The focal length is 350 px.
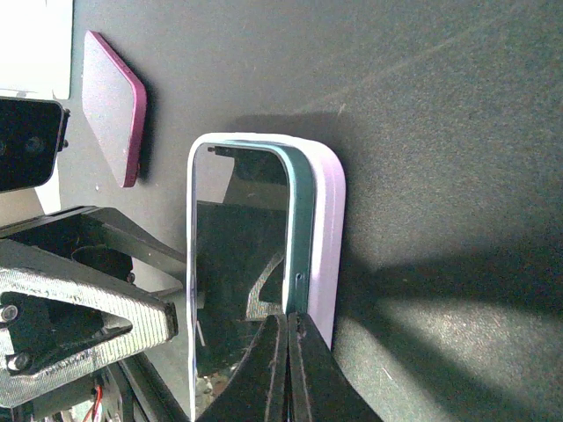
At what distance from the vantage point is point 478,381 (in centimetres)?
7.6

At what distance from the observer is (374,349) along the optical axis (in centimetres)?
9.7

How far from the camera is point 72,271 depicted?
5.19 inches

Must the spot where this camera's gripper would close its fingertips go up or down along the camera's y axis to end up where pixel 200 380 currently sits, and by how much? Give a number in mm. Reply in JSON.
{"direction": "down", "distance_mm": 44}

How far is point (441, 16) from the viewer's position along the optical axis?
75 millimetres

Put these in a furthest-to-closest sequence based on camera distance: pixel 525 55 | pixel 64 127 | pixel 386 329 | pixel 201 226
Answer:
pixel 64 127
pixel 201 226
pixel 386 329
pixel 525 55

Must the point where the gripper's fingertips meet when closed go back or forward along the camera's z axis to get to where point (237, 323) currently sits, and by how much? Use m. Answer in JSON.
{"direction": "forward", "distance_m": 0.033}

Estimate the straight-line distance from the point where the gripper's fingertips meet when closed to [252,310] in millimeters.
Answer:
26

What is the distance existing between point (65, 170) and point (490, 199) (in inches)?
20.86

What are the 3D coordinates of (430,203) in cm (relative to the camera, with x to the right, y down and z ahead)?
(3.6, -0.2, 8.1)

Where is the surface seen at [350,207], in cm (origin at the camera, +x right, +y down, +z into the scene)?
(2.1, -0.1, 9.9)

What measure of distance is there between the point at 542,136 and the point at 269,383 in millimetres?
68

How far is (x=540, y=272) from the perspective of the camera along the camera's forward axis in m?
0.065

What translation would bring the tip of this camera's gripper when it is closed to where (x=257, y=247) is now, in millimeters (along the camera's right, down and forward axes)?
(-9, -22, 17)

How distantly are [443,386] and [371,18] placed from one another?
94mm

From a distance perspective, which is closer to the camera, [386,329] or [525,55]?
[525,55]

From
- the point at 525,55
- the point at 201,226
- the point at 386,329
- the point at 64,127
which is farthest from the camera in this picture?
the point at 64,127

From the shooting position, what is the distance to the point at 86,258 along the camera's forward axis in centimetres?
17.5

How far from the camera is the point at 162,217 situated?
21.0 cm

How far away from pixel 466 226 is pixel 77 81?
403mm

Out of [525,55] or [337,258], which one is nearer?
[525,55]

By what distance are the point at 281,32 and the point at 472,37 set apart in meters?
0.063

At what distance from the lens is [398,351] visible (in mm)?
91

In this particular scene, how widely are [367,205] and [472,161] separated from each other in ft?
0.095

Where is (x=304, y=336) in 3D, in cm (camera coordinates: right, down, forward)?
(0.6, 2.8, 7.6)

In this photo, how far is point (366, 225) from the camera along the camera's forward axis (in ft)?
0.313

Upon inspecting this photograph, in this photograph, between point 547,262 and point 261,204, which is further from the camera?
point 261,204
